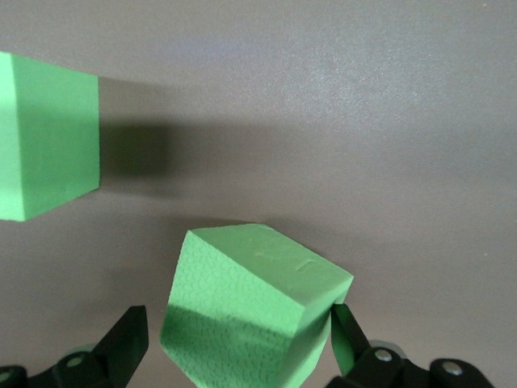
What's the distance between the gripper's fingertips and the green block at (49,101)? Around 130 millimetres to the green block at (49,101).
